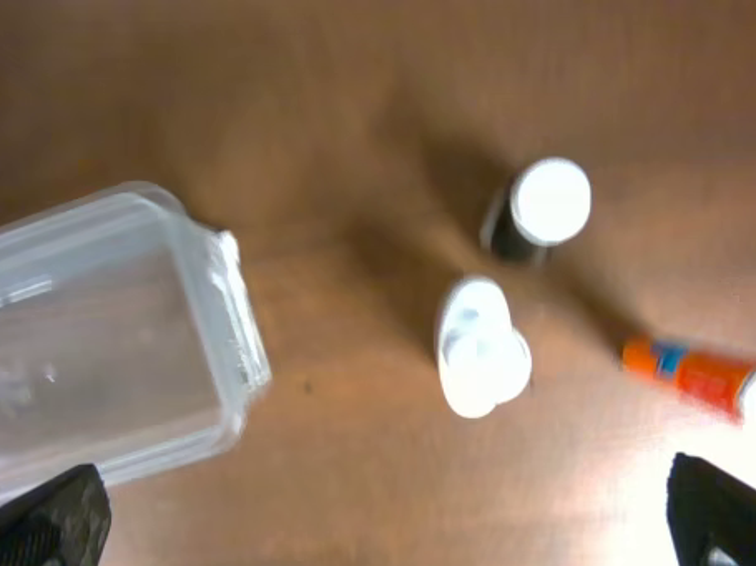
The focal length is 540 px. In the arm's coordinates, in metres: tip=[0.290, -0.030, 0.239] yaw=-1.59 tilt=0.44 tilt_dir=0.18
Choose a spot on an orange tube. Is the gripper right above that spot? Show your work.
Orange tube: pixel (745, 385)
Going straight down, the gripper lands at: (403, 354)
Offset right in the picture ~ 0.133 m
Offset up in the picture ~ 0.002 m
Picture right, in the arm's axes = (cos(yaw), sin(yaw)) = (cos(-1.59), sin(-1.59)) = (-0.019, -1.000)
Picture up, in the arm's axes = (-sin(yaw), cos(yaw)) = (1.000, -0.019)
Move = offset right * picture right + offset up * picture up = 0.133 * (-0.019, -1.000) + 0.002 * (1.000, -0.019) = (-0.001, -0.133) m
Goal = tip + move = (0.290, -0.030) + (-0.001, -0.133) = (0.289, -0.163) m
Distance to move = sqrt((-0.001)**2 + (-0.133)**2) = 0.133 m
Lined up (within 0.02 m)? 0.133 >= 0.02, so no
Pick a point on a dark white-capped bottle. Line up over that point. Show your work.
Dark white-capped bottle: pixel (537, 206)
Going straight down, the gripper lands at: (403, 354)
Offset right in the picture ~ 0.059 m
Offset up in the picture ~ 0.073 m
Picture right, in the arm's axes = (cos(yaw), sin(yaw)) = (cos(-1.59), sin(-1.59)) = (-0.019, -1.000)
Picture up, in the arm's axes = (-sin(yaw), cos(yaw)) = (1.000, -0.019)
Move = offset right * picture right + offset up * picture up = 0.059 * (-0.019, -1.000) + 0.073 * (1.000, -0.019) = (0.072, -0.060) m
Goal = tip + move = (0.290, -0.030) + (0.072, -0.060) = (0.362, -0.090) m
Distance to move = sqrt(0.072**2 + (-0.060)**2) = 0.094 m
Already lined up (within 0.02 m)? 0.094 >= 0.02, so no
